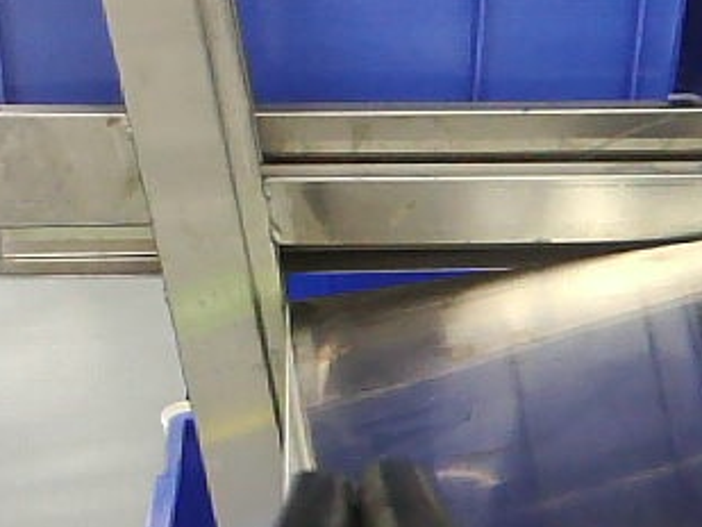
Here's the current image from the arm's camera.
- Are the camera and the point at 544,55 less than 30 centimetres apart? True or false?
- false
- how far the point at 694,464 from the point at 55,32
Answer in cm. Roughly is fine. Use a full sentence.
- Measured point to point, the point at 694,464 and the point at 55,32 are 45 centimetres apart.
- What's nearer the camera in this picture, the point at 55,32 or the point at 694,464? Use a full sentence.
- When the point at 55,32 and the point at 694,464 are compared by distance to the camera, the closer is the point at 694,464.
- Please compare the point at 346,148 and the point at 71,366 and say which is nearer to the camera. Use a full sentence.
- Out of the point at 346,148 and the point at 71,366, closest to the camera is the point at 346,148.
